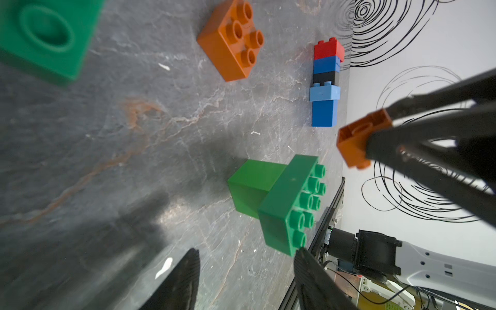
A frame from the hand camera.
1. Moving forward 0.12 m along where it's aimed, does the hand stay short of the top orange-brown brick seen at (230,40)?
no
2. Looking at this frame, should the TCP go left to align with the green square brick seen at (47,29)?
yes
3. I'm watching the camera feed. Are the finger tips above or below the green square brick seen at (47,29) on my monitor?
below
